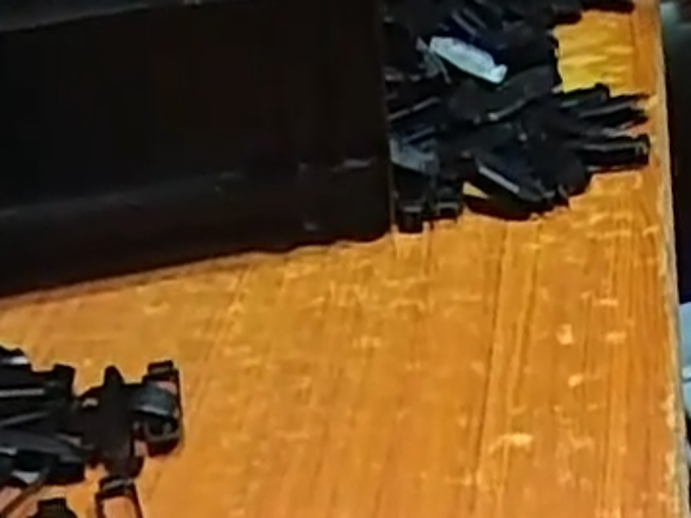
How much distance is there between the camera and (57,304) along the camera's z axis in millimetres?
633

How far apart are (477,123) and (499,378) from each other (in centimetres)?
17.4

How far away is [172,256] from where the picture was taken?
2.103 feet

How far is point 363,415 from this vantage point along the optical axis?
0.55 m

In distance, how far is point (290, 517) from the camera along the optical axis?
0.51m

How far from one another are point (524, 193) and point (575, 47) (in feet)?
0.59

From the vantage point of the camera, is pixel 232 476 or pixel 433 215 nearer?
pixel 232 476

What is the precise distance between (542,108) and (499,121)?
3.2 centimetres

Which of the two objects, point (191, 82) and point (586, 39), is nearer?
point (191, 82)

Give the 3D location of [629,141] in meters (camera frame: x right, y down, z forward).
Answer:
(0.161, -0.067, 0.688)

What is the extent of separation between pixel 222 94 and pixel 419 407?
184 mm

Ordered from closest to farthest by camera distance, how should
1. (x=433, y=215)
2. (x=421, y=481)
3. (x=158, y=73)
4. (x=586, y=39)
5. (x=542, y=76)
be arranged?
(x=421, y=481) < (x=158, y=73) < (x=433, y=215) < (x=542, y=76) < (x=586, y=39)

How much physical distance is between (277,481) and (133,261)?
168 mm

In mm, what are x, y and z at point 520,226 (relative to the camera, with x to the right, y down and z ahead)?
(93, -17, 645)

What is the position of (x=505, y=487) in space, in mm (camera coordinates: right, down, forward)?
(67, 95, 507)

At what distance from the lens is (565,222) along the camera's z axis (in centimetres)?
64.7

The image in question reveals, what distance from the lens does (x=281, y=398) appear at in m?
0.57

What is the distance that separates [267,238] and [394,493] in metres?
0.18

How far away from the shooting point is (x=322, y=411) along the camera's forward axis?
558mm

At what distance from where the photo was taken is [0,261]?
0.63m

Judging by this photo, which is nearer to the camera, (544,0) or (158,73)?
(158,73)

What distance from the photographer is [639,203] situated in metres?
0.65

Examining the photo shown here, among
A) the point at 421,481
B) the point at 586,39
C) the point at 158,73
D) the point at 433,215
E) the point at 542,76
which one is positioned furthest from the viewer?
the point at 586,39
